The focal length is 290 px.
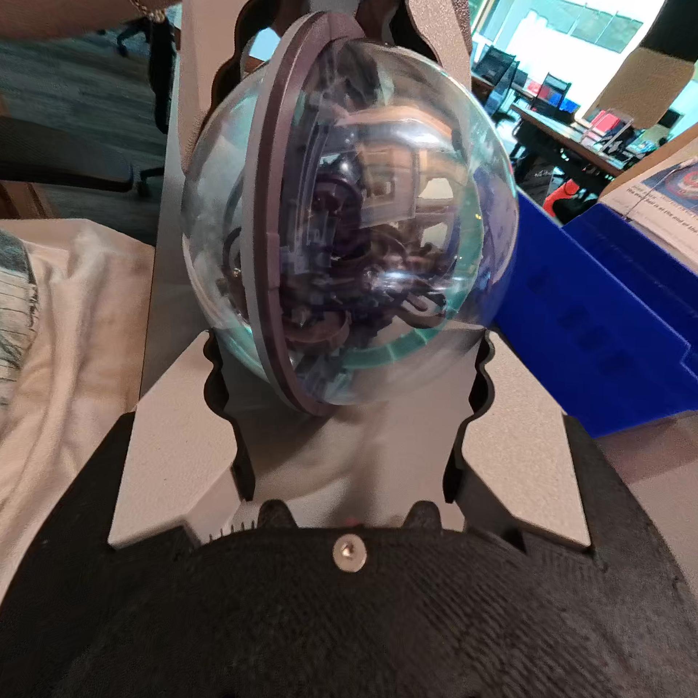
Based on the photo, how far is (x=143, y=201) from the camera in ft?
4.388

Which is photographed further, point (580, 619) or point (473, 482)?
point (473, 482)

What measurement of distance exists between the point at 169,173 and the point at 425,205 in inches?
11.73

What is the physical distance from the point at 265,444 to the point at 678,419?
1.446 feet

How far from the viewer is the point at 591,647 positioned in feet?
0.132

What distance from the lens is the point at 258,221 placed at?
8.1cm

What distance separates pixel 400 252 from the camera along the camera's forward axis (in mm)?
97

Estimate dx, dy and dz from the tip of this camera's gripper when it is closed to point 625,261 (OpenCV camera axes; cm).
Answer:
(34.7, -9.5, 21.4)

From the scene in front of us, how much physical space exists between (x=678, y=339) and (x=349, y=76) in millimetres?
239

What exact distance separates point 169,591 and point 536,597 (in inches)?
2.22

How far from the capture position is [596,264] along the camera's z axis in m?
0.222

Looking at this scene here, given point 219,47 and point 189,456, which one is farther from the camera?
point 219,47

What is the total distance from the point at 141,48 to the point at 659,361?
395.0cm

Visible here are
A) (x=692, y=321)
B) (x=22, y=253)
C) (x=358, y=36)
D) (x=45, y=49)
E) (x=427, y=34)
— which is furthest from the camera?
(x=45, y=49)

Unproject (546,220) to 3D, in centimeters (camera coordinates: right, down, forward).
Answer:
(17.2, -11.2, 25.5)

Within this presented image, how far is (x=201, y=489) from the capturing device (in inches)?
2.47

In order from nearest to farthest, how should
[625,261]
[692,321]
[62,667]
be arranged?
[62,667]
[692,321]
[625,261]

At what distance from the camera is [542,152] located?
1848 mm

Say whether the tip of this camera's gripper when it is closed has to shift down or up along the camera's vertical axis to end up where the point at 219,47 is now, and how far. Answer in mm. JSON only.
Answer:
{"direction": "up", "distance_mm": 108}

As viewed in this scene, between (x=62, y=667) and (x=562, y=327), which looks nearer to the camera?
(x=62, y=667)

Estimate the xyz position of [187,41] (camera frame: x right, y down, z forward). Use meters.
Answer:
(-0.065, -0.123, 0.117)

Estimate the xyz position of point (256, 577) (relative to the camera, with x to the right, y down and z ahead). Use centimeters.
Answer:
(-1.5, 3.6, 4.7)

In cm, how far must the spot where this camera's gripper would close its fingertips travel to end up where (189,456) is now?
10.0

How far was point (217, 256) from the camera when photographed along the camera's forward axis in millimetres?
103

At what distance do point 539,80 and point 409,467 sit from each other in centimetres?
659.7

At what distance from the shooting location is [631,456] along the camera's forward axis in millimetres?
259

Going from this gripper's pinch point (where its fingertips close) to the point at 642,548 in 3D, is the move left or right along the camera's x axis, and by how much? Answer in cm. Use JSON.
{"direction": "right", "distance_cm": 5.4}
